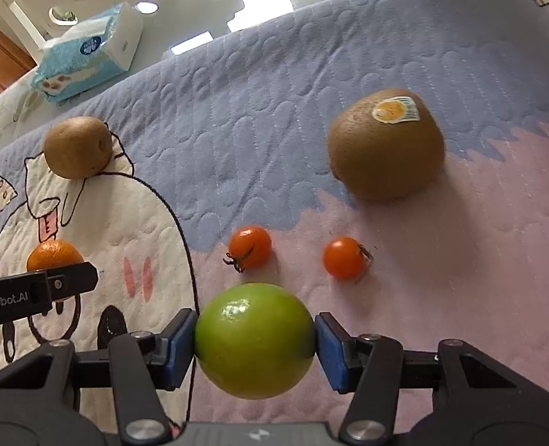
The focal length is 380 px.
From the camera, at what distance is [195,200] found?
0.834ft

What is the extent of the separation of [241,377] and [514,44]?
27.8 centimetres

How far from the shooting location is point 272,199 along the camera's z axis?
0.771 feet

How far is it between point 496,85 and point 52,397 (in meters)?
0.276

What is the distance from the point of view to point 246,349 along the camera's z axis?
0.370 feet

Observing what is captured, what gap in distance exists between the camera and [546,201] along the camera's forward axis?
176 mm

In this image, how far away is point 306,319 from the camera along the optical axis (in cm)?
12.4

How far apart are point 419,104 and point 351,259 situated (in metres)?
0.088

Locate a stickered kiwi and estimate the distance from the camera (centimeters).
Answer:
[386, 145], 17.9 centimeters

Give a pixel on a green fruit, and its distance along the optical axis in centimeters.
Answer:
(254, 339), 11.4 centimeters

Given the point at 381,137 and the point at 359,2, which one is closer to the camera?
the point at 381,137

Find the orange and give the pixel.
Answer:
[53,255]

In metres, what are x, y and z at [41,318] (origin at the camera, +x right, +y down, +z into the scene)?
(-0.192, 0.079, 0.262)

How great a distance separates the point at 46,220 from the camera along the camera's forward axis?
0.998ft

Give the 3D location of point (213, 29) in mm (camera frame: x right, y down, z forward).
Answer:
(-62, -206, 360)

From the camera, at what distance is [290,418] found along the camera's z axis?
18.1 cm

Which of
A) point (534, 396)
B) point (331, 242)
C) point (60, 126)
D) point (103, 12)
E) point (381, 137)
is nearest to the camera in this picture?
point (534, 396)

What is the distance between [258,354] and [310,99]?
7.48 inches

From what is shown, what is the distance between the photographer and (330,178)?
227 millimetres

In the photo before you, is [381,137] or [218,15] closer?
[381,137]
